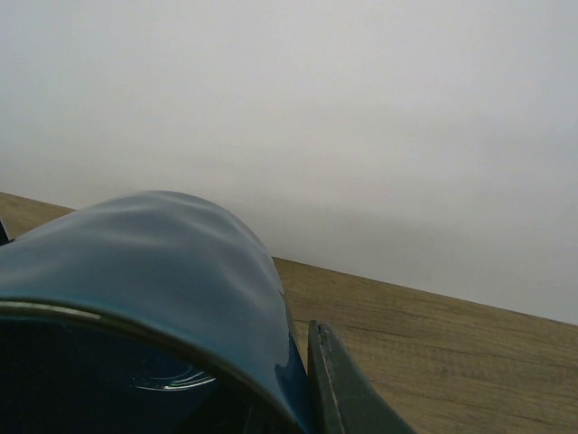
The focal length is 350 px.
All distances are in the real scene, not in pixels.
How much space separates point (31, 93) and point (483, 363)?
58.4cm

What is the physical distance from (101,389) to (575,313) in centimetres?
45.2

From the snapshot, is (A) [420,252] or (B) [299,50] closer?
(B) [299,50]

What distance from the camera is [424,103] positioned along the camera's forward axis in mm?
286

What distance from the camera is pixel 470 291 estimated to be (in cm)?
39.9

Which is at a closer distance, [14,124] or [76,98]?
[76,98]

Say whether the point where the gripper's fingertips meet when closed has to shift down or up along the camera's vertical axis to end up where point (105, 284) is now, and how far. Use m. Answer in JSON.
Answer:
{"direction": "up", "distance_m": 0.023}

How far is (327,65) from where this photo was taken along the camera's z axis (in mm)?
290

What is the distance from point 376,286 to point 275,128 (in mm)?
222

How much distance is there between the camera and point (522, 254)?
34.8cm

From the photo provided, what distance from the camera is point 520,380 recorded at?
13.21 inches

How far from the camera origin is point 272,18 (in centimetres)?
28.0

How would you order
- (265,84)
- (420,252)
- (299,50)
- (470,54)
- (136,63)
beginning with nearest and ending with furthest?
(470,54)
(299,50)
(265,84)
(136,63)
(420,252)

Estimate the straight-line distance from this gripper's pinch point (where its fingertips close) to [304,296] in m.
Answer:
0.33

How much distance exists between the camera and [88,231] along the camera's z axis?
74 millimetres

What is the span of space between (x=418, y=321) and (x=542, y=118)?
0.23 meters

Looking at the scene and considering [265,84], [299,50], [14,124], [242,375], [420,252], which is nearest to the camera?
[242,375]

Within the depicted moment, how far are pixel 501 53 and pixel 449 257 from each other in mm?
207

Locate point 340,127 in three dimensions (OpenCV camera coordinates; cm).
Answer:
(4.8, -8.1, 32.3)

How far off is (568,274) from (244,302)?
395mm

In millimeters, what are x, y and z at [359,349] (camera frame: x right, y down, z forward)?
(75, 137, 363)

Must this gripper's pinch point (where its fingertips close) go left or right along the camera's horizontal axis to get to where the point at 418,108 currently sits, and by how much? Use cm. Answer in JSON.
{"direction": "right", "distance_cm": 10.7}

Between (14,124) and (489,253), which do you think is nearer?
(489,253)

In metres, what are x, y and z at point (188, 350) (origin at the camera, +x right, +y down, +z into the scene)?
(-0.016, 0.022, 0.058)

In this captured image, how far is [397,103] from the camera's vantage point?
0.959 feet

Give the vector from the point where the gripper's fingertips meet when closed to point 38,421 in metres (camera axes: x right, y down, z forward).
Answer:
(-0.075, 0.026, 0.008)

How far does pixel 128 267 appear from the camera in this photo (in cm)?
6.6
